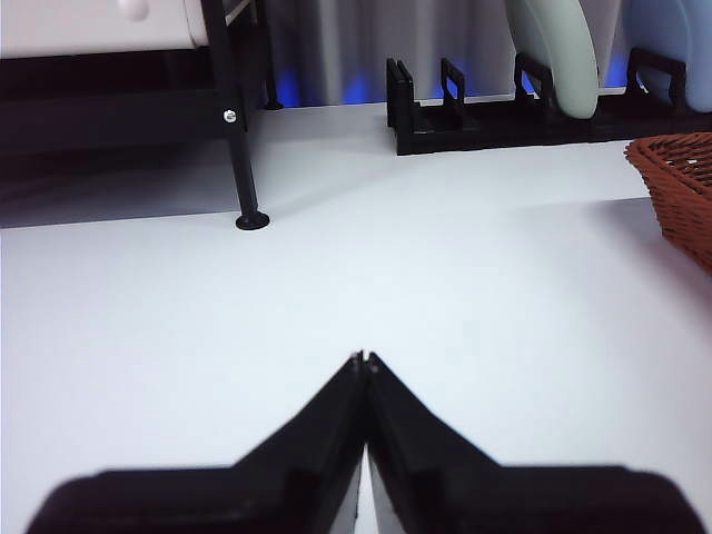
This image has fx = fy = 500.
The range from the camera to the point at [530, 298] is 33.0 centimetres.
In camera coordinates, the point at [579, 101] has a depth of 52.8 centimetres.
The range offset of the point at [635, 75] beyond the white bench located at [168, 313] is 30.3 centimetres.
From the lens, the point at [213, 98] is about 35.6 centimetres away.
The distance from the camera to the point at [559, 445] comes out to 23.8 centimetres.
